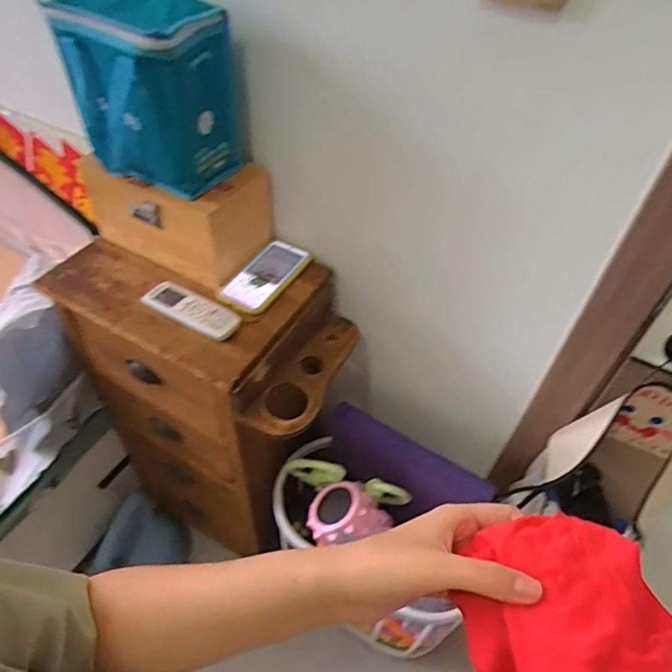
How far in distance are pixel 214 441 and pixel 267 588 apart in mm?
661

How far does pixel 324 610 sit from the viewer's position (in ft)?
1.008

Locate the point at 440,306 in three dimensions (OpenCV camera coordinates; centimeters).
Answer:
(19.2, -5.4, 94.9)

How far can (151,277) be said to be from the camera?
33.94 inches

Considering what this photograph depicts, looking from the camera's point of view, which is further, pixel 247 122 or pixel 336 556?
pixel 247 122

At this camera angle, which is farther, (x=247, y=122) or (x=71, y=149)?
(x=71, y=149)

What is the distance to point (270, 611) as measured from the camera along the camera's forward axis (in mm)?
313

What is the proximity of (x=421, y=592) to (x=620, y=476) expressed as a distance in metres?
0.694

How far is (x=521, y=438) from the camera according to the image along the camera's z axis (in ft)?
2.875

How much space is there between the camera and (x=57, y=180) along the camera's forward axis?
117.8cm

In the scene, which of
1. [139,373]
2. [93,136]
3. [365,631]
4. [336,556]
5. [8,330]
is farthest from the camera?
[365,631]

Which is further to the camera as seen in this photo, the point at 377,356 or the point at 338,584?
the point at 377,356

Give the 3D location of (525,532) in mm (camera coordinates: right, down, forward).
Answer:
(105, 109, 287)

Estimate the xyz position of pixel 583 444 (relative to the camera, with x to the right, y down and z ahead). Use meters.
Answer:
(0.355, 0.155, 0.742)

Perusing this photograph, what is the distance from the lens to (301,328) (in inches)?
33.14

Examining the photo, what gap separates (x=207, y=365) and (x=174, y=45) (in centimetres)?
41.2

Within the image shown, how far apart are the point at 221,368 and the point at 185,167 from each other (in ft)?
0.974

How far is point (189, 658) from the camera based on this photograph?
333 millimetres

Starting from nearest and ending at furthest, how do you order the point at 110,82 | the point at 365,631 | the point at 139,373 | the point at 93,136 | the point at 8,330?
1. the point at 110,82
2. the point at 93,136
3. the point at 139,373
4. the point at 8,330
5. the point at 365,631

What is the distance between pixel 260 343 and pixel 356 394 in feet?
1.066

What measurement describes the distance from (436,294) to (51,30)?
0.717 meters

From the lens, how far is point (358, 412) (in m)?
0.959

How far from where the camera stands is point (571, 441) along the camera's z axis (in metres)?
0.780
